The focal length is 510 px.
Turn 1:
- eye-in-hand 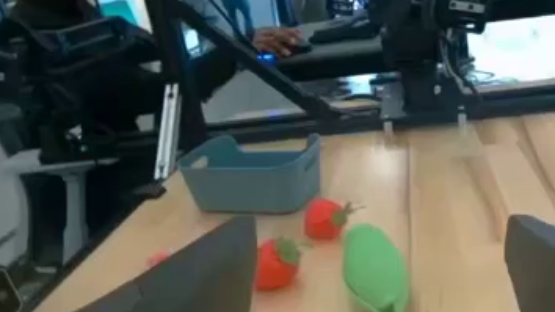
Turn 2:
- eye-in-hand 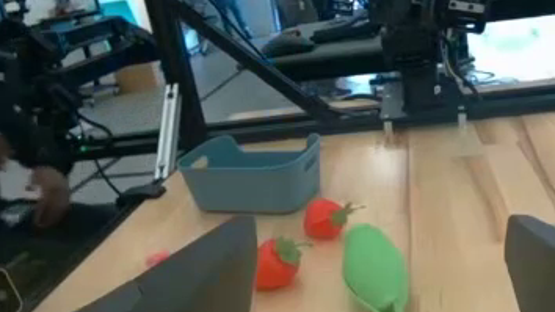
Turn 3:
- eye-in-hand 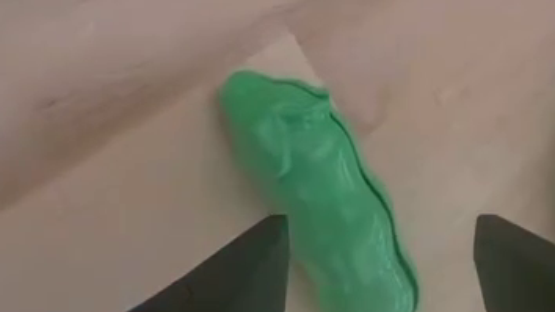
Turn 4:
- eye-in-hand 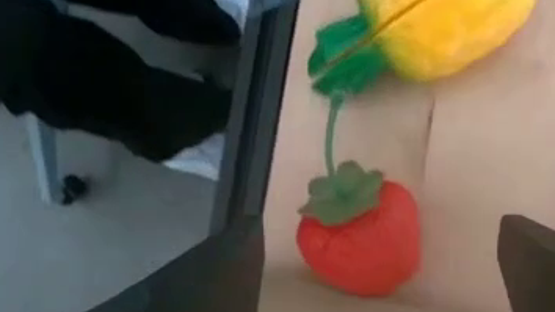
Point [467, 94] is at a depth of 17.7 centimeters.
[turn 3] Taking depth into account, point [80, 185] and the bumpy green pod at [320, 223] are 6.3 centimeters apart.
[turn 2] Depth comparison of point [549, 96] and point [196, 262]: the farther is point [549, 96].
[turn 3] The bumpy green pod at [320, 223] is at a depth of 13.6 centimeters.
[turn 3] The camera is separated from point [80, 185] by 13.8 centimeters.
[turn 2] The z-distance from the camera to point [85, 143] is 90.4 centimeters.
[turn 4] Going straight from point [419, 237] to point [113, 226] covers 105.4 centimeters.
